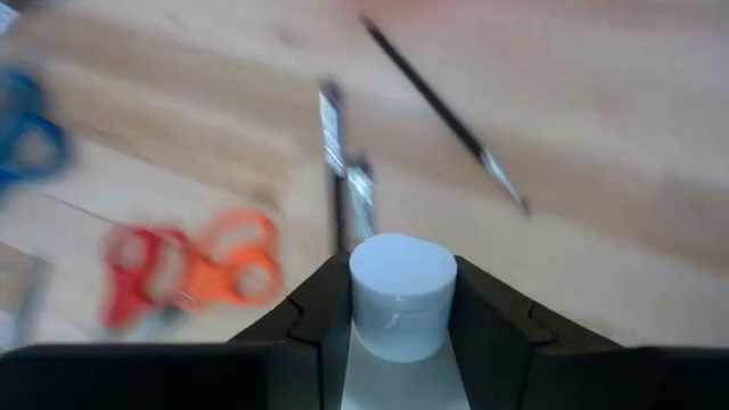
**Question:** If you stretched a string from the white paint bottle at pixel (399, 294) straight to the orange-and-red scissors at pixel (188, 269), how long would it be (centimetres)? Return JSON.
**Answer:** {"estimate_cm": 20.4}

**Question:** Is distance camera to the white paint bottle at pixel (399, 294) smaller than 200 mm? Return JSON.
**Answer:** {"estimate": true}

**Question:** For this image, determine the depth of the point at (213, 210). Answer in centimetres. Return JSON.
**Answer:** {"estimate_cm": 24.0}

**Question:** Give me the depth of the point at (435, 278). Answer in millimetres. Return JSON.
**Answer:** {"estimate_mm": 88}

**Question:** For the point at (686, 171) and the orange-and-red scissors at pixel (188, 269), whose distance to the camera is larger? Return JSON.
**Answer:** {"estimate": "orange-and-red scissors at pixel (188, 269)"}

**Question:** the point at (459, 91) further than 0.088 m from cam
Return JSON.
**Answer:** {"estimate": true}

